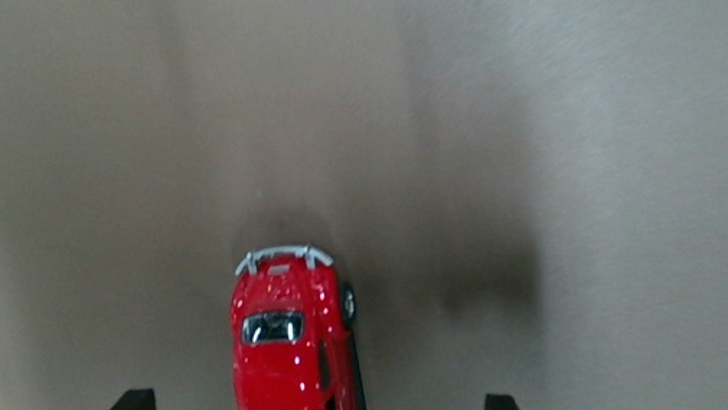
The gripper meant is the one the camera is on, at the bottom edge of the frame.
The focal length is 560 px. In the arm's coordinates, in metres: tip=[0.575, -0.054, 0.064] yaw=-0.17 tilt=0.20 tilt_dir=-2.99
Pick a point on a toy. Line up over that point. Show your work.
Toy: at (299, 396)
Spot straight below the gripper: (366, 319)
Offset right in the picture ≈ -0.018 m
Offset up in the picture ≈ -0.015 m
Picture right, in the arm's axes = (cos(yaw), sin(yaw)) = (cos(-0.17), sin(-0.17)) = (0.986, -0.169)
Picture up, in the arm's axes = (-sin(yaw), cos(yaw)) = (0.169, 0.986)
Move = offset right × picture right + offset up × picture up = -0.018 × (0.986, -0.169) + (-0.015) × (0.169, 0.986) = (-0.020, -0.012) m
New position = tip + move = (0.575, -0.054) + (-0.020, -0.012) = (0.555, -0.066) m
Distance to move = √((-0.020)² + (-0.012)²) = 0.023 m
Lined up before moving (within 0.02 m)? 0.023 ≥ 0.02, so no
